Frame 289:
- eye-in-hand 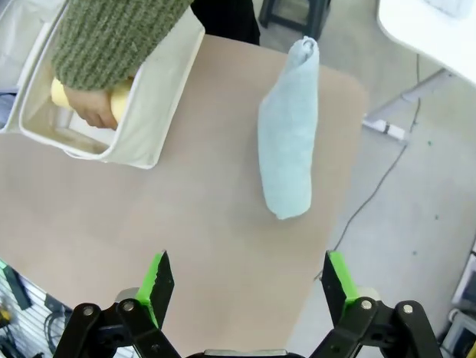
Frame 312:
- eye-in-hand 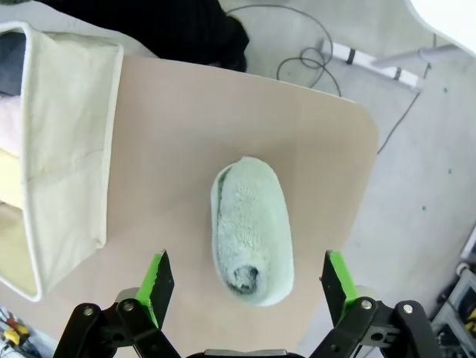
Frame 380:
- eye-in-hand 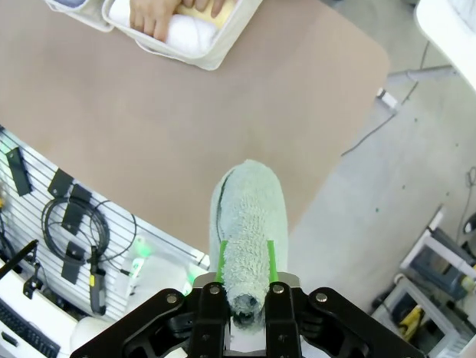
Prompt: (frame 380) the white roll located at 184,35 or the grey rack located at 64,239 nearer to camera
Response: white roll

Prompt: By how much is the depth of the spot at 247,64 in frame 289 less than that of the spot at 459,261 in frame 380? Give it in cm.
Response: 76.2

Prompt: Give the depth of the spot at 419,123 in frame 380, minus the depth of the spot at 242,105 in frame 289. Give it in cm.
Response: 98.6

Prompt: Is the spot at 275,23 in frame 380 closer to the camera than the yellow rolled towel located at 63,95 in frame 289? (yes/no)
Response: no

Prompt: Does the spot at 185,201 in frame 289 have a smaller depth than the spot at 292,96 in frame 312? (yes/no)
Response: no

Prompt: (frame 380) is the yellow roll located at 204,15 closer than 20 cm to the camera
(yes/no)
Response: no

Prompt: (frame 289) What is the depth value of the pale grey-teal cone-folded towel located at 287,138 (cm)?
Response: 32.0

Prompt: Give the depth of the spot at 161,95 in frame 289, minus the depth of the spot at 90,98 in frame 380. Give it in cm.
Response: -12.5

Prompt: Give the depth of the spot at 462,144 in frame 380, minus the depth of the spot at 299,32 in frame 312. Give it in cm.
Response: 42.1

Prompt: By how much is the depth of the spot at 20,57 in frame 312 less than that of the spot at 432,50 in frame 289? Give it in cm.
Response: 22.1

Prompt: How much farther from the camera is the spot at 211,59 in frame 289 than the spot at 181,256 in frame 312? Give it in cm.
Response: 10.2

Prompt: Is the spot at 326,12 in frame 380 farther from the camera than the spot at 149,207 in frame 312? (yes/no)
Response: yes

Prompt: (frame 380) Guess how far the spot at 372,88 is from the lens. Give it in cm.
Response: 52.3

